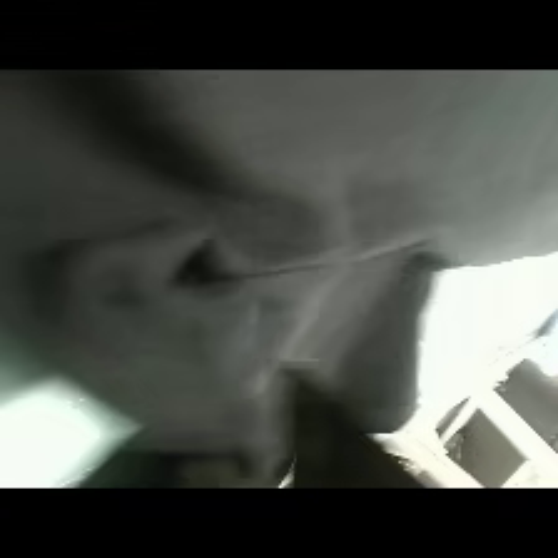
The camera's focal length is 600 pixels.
[INFO] range to the point at column 501, row 292: 43 centimeters.
[INFO] real distance the point at column 534, row 347 to the point at column 544, row 285: 18 centimeters.
[INFO] the point at column 457, row 397 depth value: 58 centimeters.
[INFO] Euclidean distance the point at column 501, row 292 to the point at column 541, row 292: 15 centimeters.
